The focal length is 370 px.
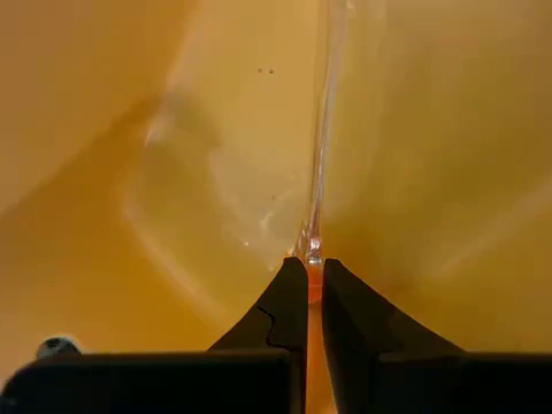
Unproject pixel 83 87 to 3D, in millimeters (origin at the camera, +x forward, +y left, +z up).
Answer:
(123, 64, 39)

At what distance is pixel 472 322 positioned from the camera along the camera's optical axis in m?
0.111

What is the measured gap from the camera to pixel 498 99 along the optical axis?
0.096m

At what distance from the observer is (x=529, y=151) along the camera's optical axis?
9.6 cm

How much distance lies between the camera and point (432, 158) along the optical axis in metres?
0.109

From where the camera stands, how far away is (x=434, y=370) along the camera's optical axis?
4.1 cm

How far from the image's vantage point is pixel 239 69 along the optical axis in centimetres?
12.7

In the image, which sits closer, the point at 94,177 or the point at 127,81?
the point at 127,81

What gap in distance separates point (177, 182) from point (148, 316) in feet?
0.200

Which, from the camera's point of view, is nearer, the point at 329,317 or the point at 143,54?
the point at 329,317

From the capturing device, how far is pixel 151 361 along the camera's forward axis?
36 millimetres

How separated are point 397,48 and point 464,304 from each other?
0.258ft

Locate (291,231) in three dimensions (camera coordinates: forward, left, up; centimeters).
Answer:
(14.2, -0.6, -0.9)

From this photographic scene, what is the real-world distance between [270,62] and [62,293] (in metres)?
0.122

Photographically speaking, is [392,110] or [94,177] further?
[94,177]

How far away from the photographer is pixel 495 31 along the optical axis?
0.092m

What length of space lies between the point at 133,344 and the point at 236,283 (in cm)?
4.9
